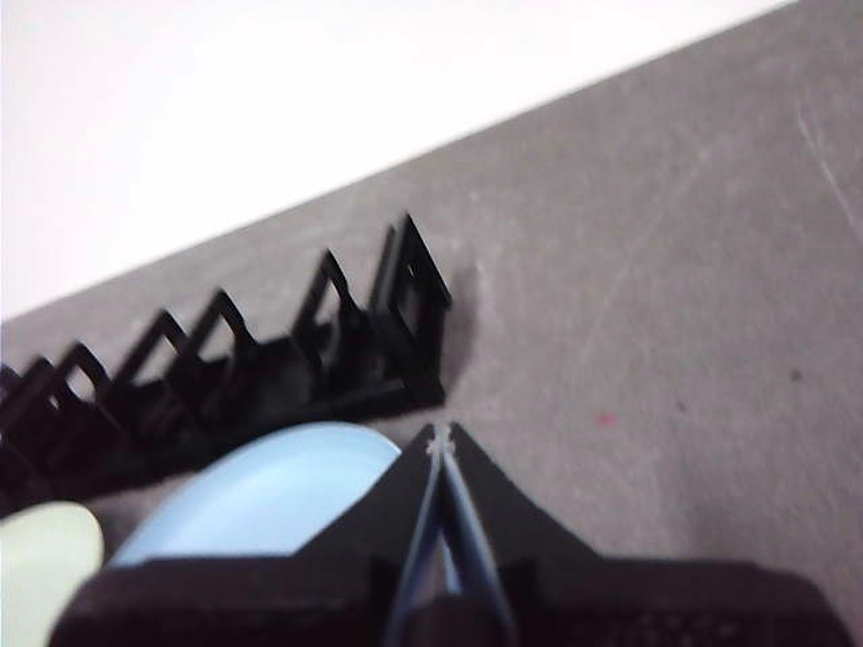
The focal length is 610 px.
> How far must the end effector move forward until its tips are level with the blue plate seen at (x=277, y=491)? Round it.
19 cm
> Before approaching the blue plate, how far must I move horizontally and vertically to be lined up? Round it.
left: 10 cm and down: 16 cm
